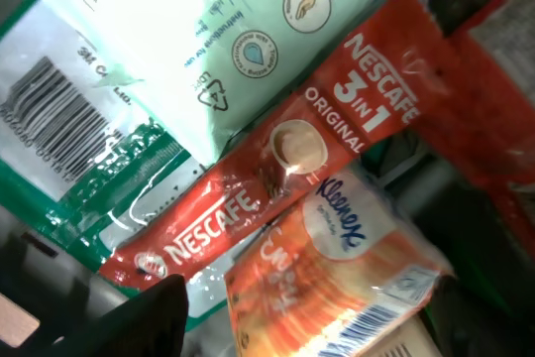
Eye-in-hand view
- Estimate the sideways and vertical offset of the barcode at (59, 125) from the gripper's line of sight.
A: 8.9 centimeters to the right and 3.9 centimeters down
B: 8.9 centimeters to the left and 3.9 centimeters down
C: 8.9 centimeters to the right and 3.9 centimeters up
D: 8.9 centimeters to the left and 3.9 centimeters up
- D
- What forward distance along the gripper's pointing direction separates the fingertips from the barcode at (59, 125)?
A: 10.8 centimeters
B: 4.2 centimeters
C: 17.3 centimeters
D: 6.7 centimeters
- B
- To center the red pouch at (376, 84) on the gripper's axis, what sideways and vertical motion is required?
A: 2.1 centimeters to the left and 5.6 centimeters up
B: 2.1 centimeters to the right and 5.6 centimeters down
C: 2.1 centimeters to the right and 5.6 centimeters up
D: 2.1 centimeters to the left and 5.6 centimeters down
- C
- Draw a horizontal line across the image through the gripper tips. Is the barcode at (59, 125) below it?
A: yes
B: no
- B
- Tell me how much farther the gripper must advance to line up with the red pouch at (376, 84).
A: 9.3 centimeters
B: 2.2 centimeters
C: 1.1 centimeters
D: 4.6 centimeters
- B
